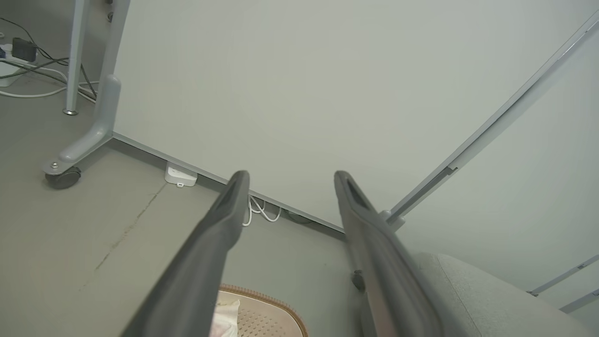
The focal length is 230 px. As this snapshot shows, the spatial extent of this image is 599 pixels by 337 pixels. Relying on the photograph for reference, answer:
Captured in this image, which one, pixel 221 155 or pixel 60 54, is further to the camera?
pixel 60 54

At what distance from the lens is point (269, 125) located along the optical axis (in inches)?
26.12

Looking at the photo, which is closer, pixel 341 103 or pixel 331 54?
pixel 331 54

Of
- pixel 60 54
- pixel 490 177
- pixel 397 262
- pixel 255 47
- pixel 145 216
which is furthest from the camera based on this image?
pixel 60 54

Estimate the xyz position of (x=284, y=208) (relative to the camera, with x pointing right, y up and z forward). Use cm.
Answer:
(-5.3, -17.0, 83.4)

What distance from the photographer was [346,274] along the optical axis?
0.844 m

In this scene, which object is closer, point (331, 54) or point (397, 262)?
point (397, 262)

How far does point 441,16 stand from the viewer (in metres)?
0.530

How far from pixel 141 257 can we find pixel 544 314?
1.042 meters

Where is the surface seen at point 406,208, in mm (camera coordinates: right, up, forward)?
(409, -182, 870)

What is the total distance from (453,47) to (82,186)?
100.9cm

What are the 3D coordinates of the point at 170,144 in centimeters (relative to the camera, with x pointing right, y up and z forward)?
(-38.8, 5.1, 68.4)

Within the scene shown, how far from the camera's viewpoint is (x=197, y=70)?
1.893ft

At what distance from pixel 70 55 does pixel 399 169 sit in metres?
1.072

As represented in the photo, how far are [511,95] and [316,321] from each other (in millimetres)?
855

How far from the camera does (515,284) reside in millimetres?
1159

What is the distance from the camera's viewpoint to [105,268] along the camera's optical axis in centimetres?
46.9

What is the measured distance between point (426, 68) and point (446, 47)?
2.53 inches

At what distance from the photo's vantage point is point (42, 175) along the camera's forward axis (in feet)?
1.740

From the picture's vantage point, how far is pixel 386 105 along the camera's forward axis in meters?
0.644

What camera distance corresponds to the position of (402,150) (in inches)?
28.54

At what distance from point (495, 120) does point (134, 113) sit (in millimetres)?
1060

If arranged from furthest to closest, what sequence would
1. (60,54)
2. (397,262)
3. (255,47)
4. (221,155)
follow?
1. (60,54)
2. (221,155)
3. (255,47)
4. (397,262)
